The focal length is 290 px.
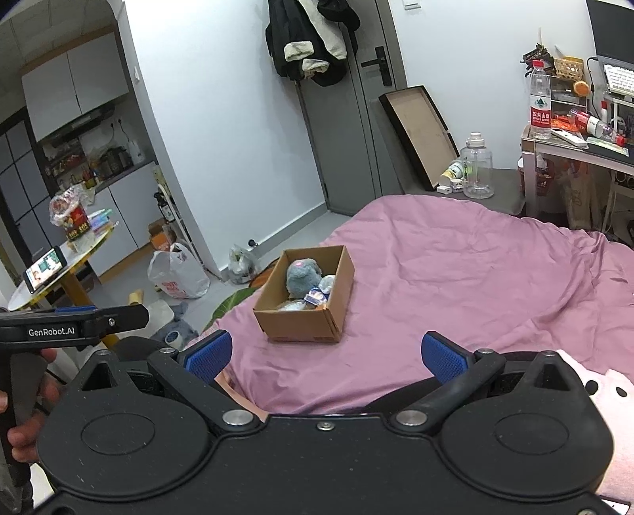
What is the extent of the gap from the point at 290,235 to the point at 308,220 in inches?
6.91

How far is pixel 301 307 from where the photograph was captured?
605mm

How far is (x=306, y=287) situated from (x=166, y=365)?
1.801 feet

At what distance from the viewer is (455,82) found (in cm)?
102.2

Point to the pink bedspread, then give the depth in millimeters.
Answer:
[475,258], 627 millimeters

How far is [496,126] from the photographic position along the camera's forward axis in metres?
1.009

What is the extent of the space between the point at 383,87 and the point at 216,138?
0.910m

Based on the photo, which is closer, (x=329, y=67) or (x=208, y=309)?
(x=329, y=67)

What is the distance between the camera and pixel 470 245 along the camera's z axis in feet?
2.223

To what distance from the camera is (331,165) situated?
187.6cm

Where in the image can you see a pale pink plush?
[606, 390]

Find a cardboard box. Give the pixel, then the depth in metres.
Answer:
[300,323], 0.531 metres

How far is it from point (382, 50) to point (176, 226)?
5.224ft

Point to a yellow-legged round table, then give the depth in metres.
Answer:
[82, 257], 0.671 metres

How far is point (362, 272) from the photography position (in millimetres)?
704

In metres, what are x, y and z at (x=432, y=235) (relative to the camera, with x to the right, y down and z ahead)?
(0.280, -0.067, 0.743)

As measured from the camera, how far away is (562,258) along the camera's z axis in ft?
1.719

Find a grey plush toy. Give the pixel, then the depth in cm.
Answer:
(302, 276), 61.3 cm

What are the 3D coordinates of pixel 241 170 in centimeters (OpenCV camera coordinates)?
(-48.0, -51.3, 157.7)

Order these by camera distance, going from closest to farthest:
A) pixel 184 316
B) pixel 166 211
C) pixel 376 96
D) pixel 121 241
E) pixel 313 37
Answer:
1. pixel 313 37
2. pixel 376 96
3. pixel 184 316
4. pixel 166 211
5. pixel 121 241

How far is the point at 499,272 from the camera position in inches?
22.19

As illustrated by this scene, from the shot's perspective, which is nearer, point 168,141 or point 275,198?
point 168,141
